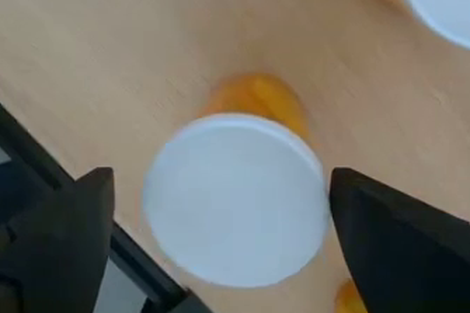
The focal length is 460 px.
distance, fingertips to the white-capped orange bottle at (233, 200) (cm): 1.5
